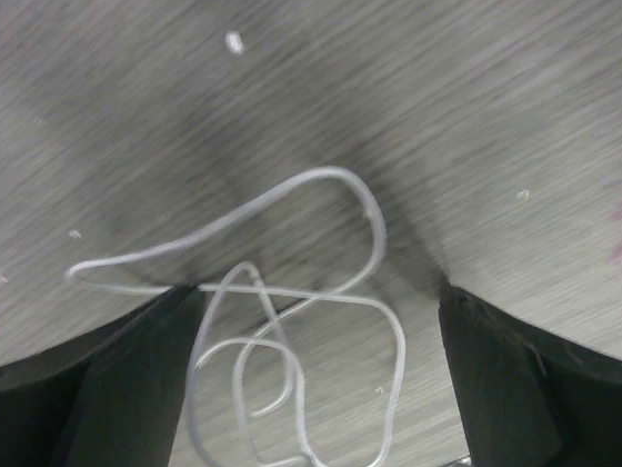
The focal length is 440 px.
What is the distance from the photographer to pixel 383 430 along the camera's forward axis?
0.184m

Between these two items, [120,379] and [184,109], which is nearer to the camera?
[120,379]

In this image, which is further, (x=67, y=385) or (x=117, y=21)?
(x=117, y=21)

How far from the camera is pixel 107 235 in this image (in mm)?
144

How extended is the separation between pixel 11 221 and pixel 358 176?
0.367 feet

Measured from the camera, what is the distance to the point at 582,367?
0.072 meters

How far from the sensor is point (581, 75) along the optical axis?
11.9 centimetres

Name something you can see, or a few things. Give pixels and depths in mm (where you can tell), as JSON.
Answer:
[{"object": "white cable", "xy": [330, 171]}, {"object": "table", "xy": [527, 82], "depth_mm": 120}]

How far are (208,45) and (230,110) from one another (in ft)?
0.058

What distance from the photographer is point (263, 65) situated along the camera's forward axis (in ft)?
0.394

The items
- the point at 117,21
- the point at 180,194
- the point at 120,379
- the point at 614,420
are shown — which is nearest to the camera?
the point at 614,420

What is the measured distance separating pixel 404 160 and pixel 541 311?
7.9 centimetres

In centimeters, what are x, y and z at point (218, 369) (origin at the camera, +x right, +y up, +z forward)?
(-3.6, -5.3, 16.9)

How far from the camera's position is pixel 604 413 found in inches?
2.36

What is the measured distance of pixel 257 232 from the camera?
14.3 cm

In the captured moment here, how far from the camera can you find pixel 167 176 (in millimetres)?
135

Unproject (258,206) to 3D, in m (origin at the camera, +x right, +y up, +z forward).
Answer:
(-0.016, 0.009, 0.139)

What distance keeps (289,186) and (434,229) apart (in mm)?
49
